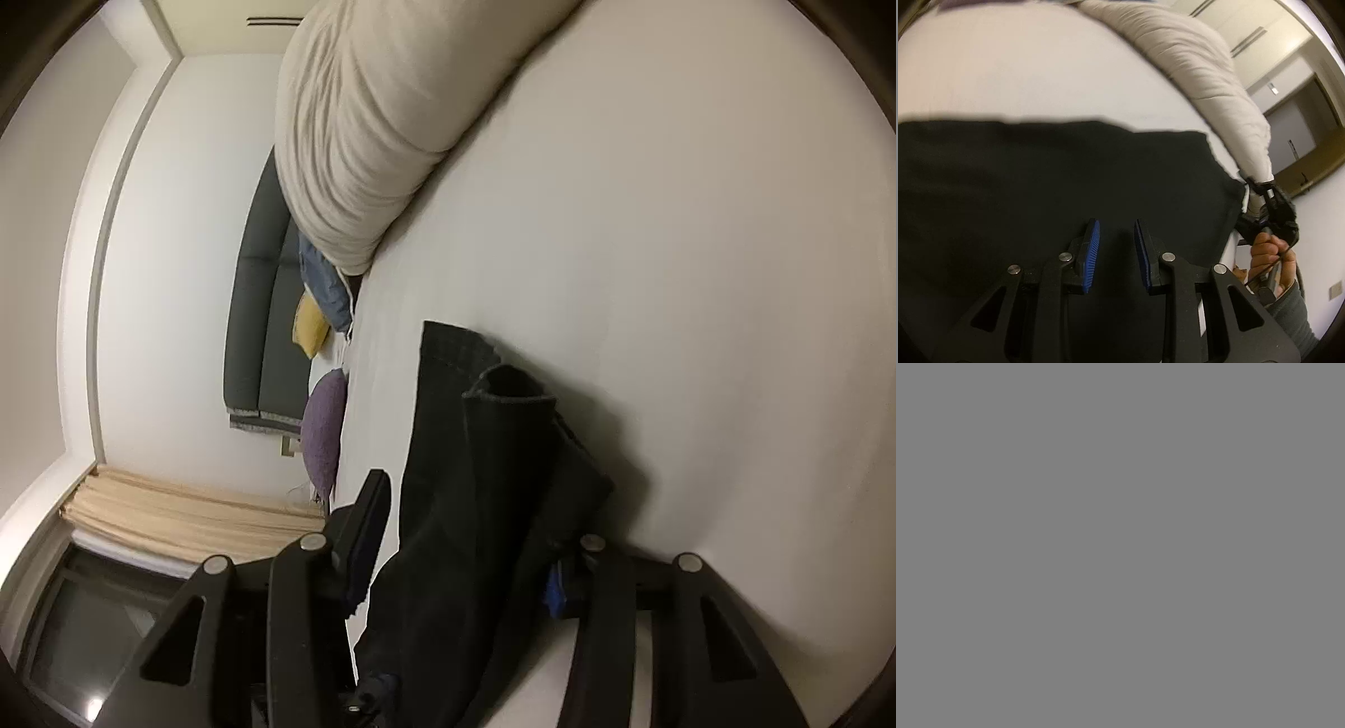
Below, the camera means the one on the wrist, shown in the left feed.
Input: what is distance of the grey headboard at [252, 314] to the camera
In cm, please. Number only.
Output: 182.1
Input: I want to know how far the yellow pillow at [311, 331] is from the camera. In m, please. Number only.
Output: 1.511
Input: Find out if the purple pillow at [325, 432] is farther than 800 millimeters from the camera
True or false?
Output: True
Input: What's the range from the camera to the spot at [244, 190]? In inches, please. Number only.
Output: 64.9
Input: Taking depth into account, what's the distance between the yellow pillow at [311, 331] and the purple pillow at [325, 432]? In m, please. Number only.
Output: 0.628
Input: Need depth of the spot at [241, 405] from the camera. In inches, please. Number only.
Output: 75.9
